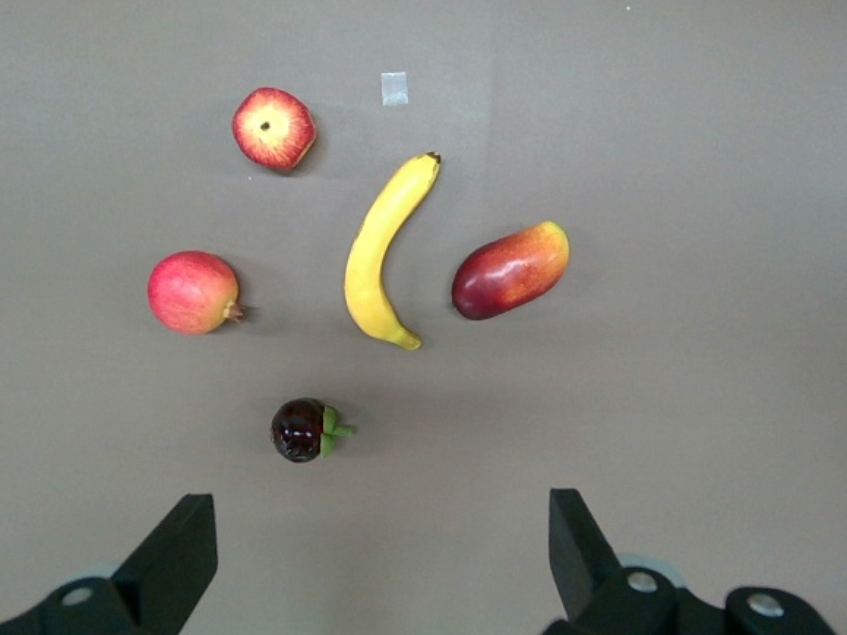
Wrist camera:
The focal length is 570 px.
With y measured upward from the image's bottom edge, is the y of the fruit group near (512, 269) less than the y of the apple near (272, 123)?
A: yes
B: no
Answer: A
To hold on to the apple for as long as possible while panning, which way should the camera go, right or left?
A: left
B: right
Answer: A
Reading the image from right to left, which do you come to first, the apple or the fruit group?
A: the apple
B: the fruit group
Answer: B
